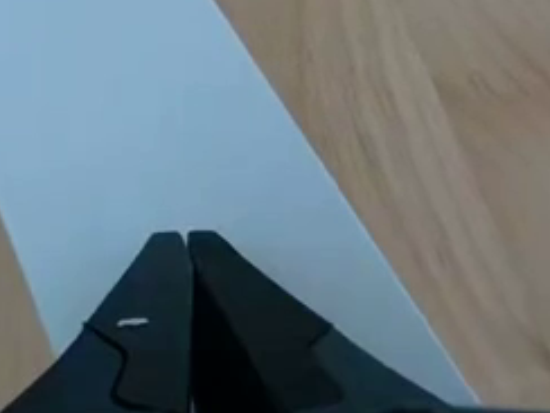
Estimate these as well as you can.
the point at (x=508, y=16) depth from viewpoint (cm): 16
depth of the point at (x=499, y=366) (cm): 14
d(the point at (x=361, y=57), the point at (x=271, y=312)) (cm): 9
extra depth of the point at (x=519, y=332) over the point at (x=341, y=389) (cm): 7
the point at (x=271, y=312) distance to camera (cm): 8
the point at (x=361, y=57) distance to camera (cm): 16
